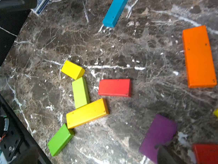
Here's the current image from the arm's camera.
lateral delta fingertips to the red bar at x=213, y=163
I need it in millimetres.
Looks like 136 mm to the right.
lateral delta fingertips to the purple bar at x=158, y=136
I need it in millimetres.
Looks like 89 mm to the right.
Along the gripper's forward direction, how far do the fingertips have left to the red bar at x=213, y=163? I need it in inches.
I'd say 0.9 in.
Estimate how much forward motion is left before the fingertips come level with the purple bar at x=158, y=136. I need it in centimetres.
Something like 5.8 cm.
